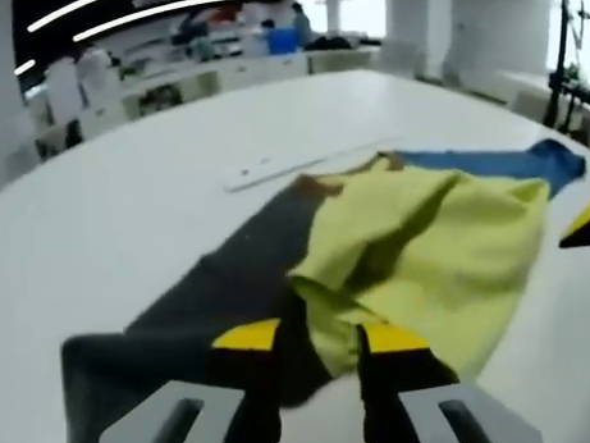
The depth at the thin white strip near (295, 165) is 33.8 cm.
The distance from the camera to the garment near (437, 255) is 16.3 cm.
The actual distance between the big white table near (90, 202) and the thin white strip near (295, 165) is close to 31.8 cm.
